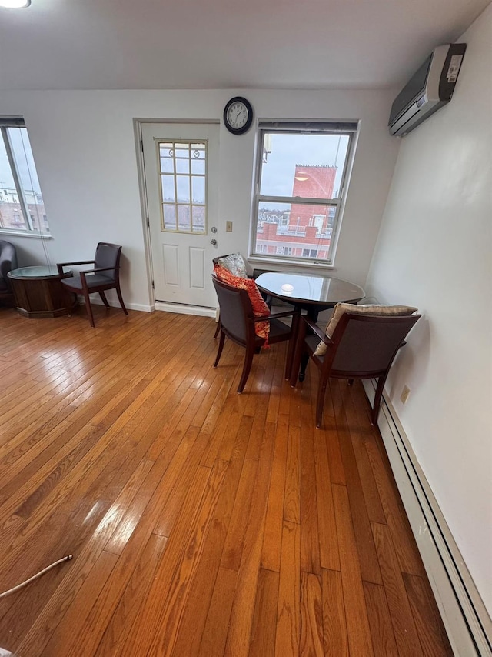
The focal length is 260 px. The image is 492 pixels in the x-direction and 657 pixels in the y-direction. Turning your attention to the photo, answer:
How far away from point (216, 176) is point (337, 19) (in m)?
1.56

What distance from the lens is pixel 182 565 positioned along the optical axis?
104cm

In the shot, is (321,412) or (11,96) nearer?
(321,412)

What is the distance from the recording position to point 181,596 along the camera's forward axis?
0.96m

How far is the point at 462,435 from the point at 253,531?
0.99 metres

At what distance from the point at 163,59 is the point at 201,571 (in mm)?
3301

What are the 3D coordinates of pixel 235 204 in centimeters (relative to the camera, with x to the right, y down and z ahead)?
(-11, -134, 277)

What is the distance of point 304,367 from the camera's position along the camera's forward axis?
219 cm

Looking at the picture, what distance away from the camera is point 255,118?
8.04 ft

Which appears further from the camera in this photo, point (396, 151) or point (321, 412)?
point (396, 151)

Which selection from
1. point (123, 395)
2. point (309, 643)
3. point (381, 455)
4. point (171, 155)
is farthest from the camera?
point (171, 155)

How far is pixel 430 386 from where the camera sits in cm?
133

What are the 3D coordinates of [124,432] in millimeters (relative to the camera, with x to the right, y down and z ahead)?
(-772, 660, 1623)

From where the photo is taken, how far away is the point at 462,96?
140 cm

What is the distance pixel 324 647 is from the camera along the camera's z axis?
2.84ft

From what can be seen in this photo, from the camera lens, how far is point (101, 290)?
301 cm

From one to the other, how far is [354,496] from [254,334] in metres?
1.12

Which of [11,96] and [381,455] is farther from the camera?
[11,96]

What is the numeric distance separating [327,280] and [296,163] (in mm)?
1282

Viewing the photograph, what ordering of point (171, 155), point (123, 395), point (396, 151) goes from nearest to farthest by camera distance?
point (123, 395)
point (396, 151)
point (171, 155)

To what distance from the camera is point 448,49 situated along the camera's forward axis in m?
1.45

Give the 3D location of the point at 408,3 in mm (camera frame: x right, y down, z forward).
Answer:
(853, -1705, 1345)

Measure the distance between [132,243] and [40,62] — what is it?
5.29ft
